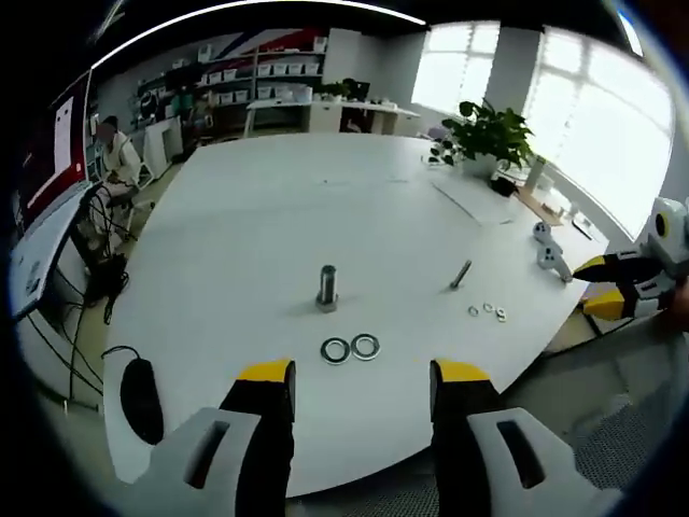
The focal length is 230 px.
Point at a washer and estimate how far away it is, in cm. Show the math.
Position in the image: (362, 338)
Edges: (351, 347), (379, 347)
Apparent size = 379 - 351 = 28 px
Actual size ≈ 3.5 cm
Depth = focal length * actual size / apparent size = 230 * 3.5 / 28 = 28.8 cm
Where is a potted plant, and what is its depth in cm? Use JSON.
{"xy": [487, 139], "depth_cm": 70.7}
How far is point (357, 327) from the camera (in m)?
0.286
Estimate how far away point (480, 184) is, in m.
0.793
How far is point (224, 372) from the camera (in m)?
0.211
